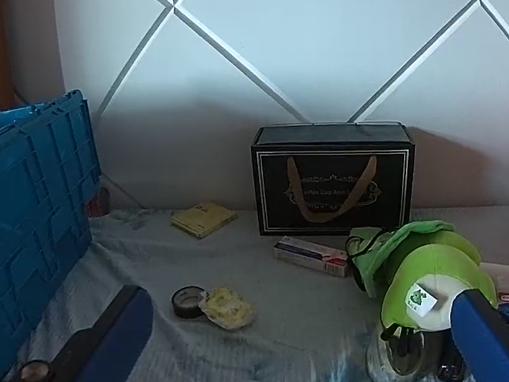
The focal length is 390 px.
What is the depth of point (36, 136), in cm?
47.6
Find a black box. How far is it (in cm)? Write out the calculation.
Location: (349, 168)
Edges: (254, 179), (412, 178)
Size in the image = √((412 − 254)² + (179 − 178)²) = 158 px
Physical size ≈ 27.6 cm
Distance from the camera = focal length × physical size ÷ size in the image = 390 × 27.6 ÷ 158 = 68.1 cm
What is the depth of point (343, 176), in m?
0.66
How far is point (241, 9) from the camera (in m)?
0.68
